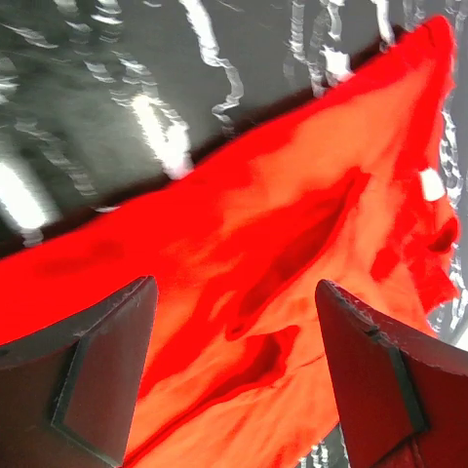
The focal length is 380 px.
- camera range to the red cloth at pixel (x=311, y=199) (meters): 0.21
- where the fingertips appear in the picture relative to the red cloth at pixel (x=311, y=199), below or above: below
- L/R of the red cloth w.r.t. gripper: right
